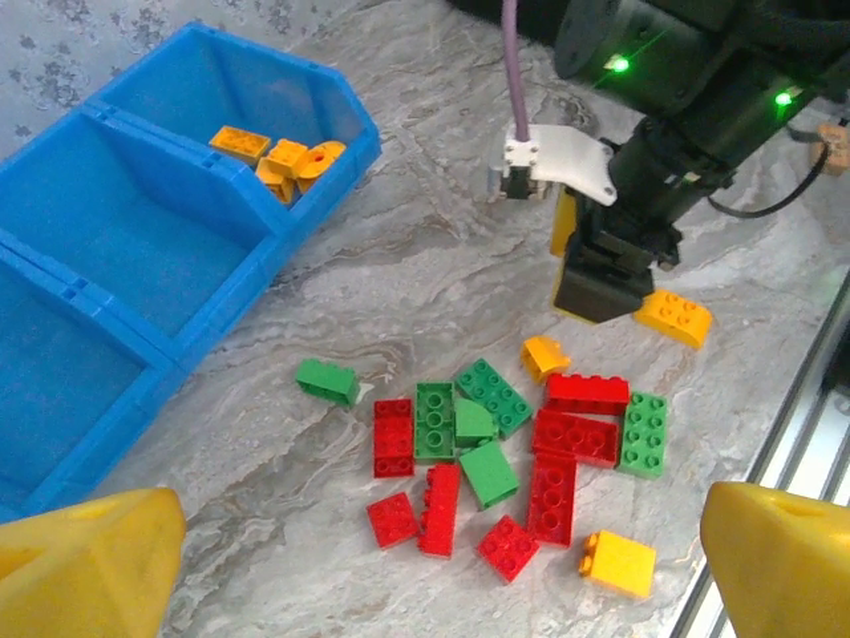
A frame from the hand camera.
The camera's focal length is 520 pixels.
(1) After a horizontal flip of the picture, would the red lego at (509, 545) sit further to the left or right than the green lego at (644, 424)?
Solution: right
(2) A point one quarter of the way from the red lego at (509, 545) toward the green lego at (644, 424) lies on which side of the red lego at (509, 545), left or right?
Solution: right
